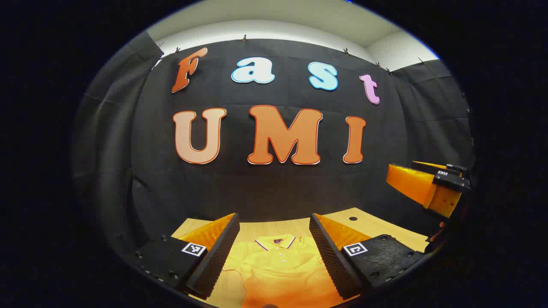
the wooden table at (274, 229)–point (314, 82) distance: 94.0 centimetres
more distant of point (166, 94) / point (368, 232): point (166, 94)
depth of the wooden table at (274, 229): 62.1 centimetres
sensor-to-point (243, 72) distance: 61.3 centimetres
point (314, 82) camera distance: 65.2 centimetres
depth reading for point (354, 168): 74.4 centimetres
